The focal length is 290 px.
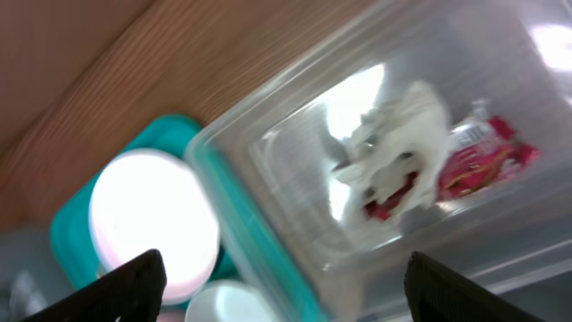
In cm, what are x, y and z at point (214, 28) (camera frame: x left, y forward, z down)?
(7.4, 30.8, -14.0)

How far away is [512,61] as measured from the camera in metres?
0.232

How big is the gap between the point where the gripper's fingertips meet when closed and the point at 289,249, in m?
0.229

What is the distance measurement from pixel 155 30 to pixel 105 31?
0.062m

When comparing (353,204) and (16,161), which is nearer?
(353,204)

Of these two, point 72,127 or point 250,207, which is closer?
point 250,207

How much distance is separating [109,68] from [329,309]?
385mm

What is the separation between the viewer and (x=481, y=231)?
25.4cm

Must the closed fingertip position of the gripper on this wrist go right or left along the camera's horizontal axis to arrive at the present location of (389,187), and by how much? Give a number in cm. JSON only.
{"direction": "right", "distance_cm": 9.0}

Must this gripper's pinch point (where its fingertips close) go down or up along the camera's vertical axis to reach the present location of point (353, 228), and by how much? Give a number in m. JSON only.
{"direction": "down", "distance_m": 0.034}

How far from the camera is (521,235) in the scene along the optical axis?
248 millimetres

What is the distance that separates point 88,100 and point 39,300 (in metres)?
0.267

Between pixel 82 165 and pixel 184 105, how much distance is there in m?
0.186

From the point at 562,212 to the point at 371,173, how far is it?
0.156 m

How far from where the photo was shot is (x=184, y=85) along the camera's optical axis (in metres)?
0.328

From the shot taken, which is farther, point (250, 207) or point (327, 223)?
point (250, 207)

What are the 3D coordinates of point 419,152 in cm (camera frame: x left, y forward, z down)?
(-10.9, 23.2, -0.6)

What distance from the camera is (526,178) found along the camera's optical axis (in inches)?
9.45

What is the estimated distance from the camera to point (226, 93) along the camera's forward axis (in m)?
0.314

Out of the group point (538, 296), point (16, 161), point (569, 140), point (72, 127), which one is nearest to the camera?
point (569, 140)

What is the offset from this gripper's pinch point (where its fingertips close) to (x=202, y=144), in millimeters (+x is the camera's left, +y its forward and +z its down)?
(61, 125, -47)

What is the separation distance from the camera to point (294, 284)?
1.050 ft

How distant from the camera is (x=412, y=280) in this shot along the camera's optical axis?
89 mm

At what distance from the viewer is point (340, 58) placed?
0.888ft

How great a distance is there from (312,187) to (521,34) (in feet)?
0.707

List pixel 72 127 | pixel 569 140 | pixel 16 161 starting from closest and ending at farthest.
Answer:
1. pixel 569 140
2. pixel 72 127
3. pixel 16 161

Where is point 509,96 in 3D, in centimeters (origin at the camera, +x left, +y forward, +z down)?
(-18.5, 23.5, -5.2)
